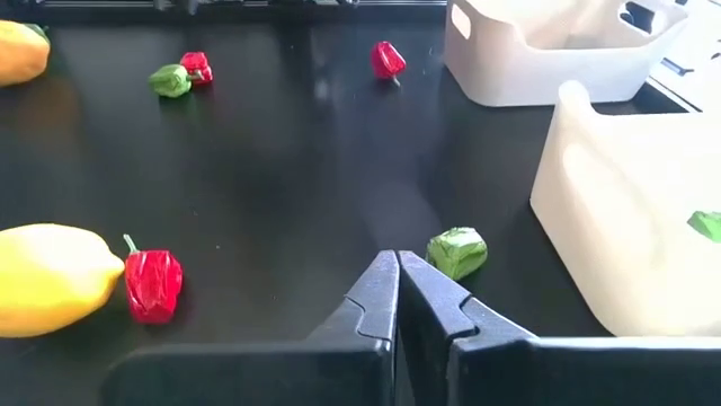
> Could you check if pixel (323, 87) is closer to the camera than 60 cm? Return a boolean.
True
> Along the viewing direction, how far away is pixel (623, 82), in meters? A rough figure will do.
Around 0.35 m.
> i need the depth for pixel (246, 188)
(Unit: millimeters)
Around 260 mm.
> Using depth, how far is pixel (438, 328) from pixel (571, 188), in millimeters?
Around 172 mm.
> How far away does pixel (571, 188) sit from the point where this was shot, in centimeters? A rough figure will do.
Around 20 cm.
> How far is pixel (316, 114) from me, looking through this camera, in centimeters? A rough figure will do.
Around 33 cm.
